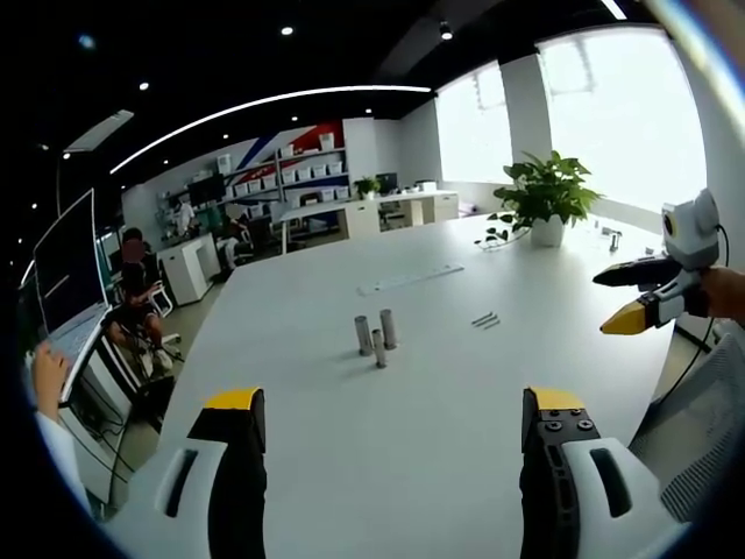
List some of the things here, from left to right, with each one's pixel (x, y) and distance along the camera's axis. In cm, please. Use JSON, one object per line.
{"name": "black computer monitor", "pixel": [204, 191], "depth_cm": 274.5}
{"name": "white storage bin", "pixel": [269, 182], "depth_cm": 436.4}
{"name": "white storage bin", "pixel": [289, 176], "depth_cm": 441.9}
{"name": "white storage bin", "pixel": [327, 139], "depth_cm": 441.0}
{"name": "white storage bin", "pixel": [335, 168], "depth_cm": 472.3}
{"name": "white desk", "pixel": [359, 219], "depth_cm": 292.6}
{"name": "metal cylinder", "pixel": [362, 330], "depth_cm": 36.5}
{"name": "green potted plant", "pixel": [367, 188], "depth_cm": 324.6}
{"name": "metal cylinder", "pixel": [377, 337], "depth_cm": 33.5}
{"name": "black computer monitor", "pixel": [388, 182], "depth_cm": 363.1}
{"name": "metal cylinder", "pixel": [390, 339], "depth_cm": 38.6}
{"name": "white desk", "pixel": [394, 369], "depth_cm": 34.6}
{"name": "green potted plant", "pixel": [548, 195], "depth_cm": 65.5}

